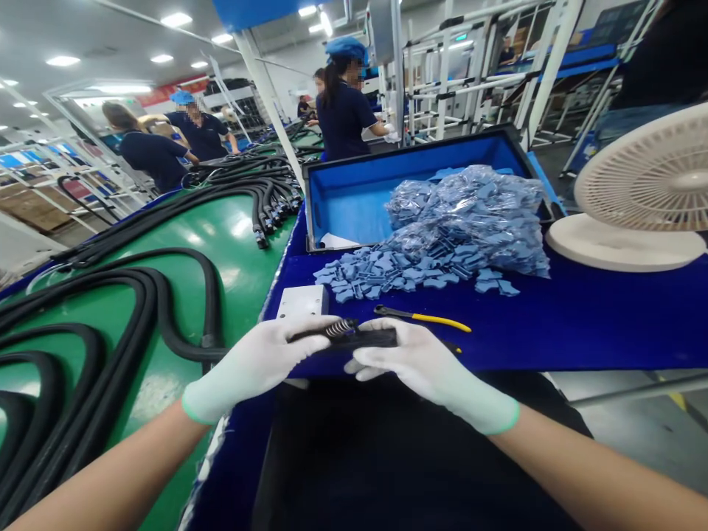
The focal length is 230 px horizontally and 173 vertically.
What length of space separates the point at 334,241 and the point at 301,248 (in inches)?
4.68

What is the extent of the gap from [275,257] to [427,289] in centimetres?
57.4

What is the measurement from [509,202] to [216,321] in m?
0.720

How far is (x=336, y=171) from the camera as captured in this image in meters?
0.809

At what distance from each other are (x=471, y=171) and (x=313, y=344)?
50.0 centimetres

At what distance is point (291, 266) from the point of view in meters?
0.618

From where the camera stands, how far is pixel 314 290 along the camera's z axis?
472 mm

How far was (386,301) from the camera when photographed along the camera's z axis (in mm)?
473

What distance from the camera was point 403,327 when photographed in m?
0.287

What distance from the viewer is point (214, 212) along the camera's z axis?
7.514 ft

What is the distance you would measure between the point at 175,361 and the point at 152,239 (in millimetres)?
1669

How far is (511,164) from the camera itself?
26.69 inches

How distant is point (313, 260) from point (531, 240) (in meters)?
0.461

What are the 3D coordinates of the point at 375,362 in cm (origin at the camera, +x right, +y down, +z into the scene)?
(2.2, 14.1, 25.7)

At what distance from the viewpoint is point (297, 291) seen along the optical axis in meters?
0.477

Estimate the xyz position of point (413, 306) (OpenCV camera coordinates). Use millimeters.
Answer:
(110, 105, 455)

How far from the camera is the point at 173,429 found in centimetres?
20.0

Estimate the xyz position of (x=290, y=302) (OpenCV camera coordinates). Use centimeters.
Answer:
(-12.8, 9.8, 44.8)
